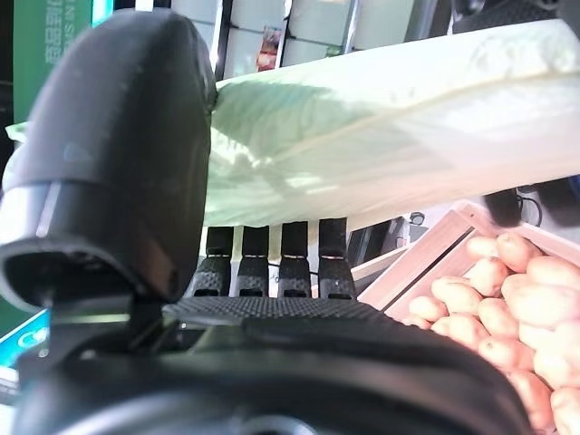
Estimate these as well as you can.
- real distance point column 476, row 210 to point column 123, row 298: 69.3 centimetres.
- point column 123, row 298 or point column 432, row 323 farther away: Point column 432, row 323.
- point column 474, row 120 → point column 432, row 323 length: 60.2 centimetres.
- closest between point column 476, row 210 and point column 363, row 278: Point column 476, row 210.
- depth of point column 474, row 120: 9.8 centimetres.
